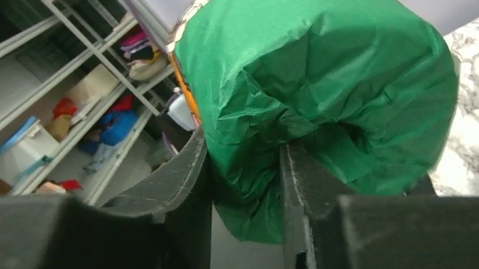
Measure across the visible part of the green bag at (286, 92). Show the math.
Real size ≈ 8.4 cm
Opposite edges: (202, 126), (437, 32)
Size in pixels = √((437 − 202)² + (126 − 32)²) = 253 px
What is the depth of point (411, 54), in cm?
11.2
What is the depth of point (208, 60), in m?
0.122
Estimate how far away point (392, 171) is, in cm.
13.7
